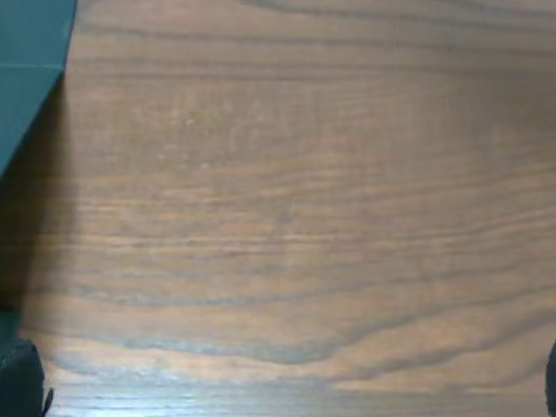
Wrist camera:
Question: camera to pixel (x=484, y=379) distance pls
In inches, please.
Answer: 11.6 inches

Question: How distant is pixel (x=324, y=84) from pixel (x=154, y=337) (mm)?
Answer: 192 millimetres

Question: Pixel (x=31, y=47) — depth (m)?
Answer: 0.367 metres

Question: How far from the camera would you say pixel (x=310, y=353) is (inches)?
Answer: 12.1 inches

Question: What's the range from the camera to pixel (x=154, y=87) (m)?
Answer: 0.351 metres

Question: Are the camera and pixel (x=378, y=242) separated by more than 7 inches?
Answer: yes

